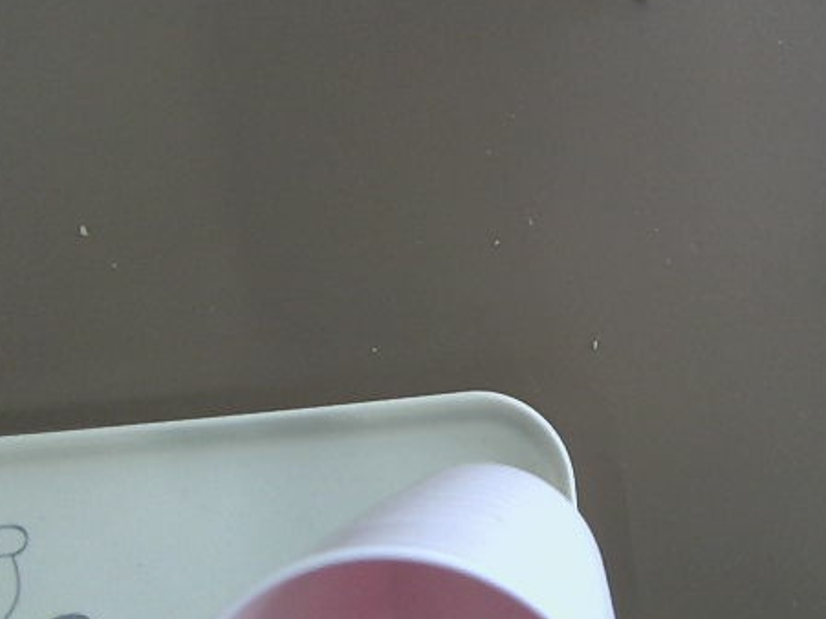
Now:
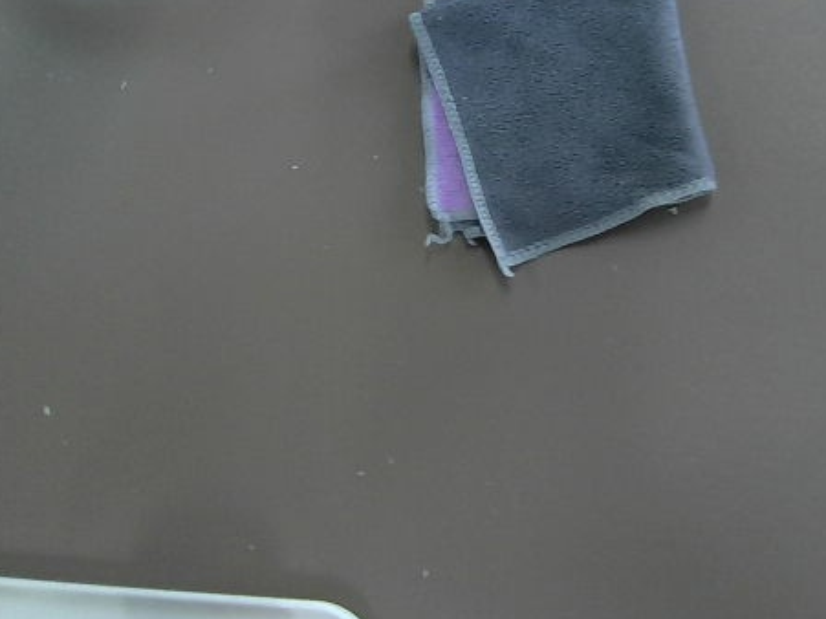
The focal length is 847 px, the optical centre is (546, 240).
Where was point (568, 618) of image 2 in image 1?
[775, 364]
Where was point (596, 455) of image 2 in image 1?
[781, 175]
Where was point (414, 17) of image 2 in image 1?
out of view
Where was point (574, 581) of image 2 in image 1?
[776, 322]
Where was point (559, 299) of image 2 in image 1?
[709, 2]
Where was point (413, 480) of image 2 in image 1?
[562, 240]
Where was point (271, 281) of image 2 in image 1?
[345, 35]
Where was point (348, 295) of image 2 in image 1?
[446, 37]
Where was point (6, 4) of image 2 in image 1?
out of view
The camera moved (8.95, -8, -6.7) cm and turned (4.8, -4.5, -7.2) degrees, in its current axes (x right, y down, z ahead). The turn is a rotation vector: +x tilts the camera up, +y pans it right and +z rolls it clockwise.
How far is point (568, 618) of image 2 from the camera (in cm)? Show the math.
In image 1: (775, 364)
Lens distortion: small
Without the rotation = (775, 364) rotated by (-4.8, 4.5, 7.2) degrees = (830, 475)
Shift in x = 830 − 568 = 262 px
Pixels from centre = 830 − 546 = 284 px
Depth = (focal length × move right − pixels from centre × move ahead) / shift = (847 × 8.95 − 284 × (-6.7)) / 262 = (7580.65 − (-1902.8)) / 262 = 9483.45 / 262 = 36.2 cm
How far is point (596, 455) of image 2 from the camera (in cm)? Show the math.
In image 1: (781, 175)
Lens distortion: small
Without the rotation = (781, 175) rotated by (-4.8, 4.5, 7.2) degrees = (856, 280)
Shift in x = 856 − 596 = 260 px
Pixels from centre = 856 − 546 = 310 px
Depth = (focal length × move right − pixels from centre × move ahead) / shift = (847 × 8.95 − 310 × (-6.7)) / 260 = (7580.65 − (-2077)) / 260 = 9657.65 / 260 = 37.1 cm
